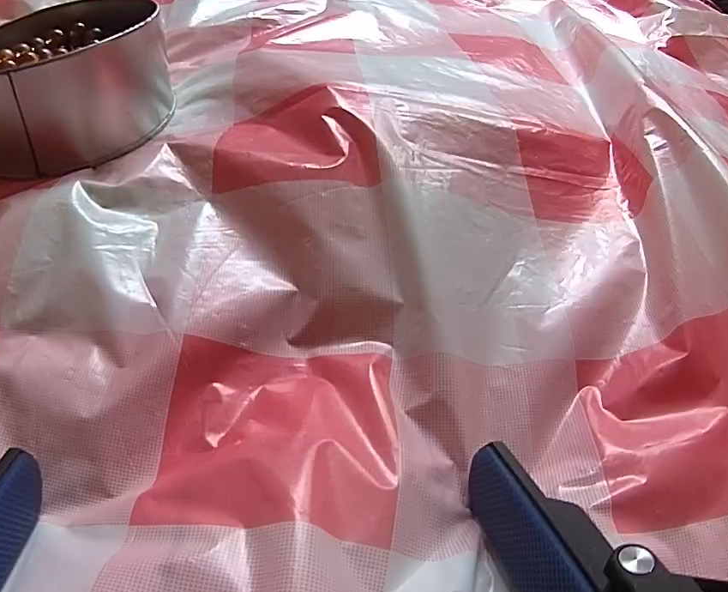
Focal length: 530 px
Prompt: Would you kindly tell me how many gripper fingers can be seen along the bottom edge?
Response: Two gripper fingers can be seen.

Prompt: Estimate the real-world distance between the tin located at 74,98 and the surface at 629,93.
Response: 22.8 centimetres

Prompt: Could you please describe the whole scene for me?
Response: A shiny, wrinkled plastic sheet with a red, pink and white checked pattern covers the surface. A round metal container holding small, shiny brownish balls sits at the upper left, partly out of view. Two dark blue gripper fingers reach in from the bottom of the picture.

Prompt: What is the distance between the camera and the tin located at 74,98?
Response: 16.2 centimetres

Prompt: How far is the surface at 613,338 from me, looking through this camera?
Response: 14.0 centimetres

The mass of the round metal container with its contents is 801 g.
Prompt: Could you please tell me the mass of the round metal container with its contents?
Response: The mass of the round metal container with its contents is 801 g.

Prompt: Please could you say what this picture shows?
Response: It shows a robot gripper's view of a crumpled, checked plastic cover with a round metal container of small shiny balls near one corner.

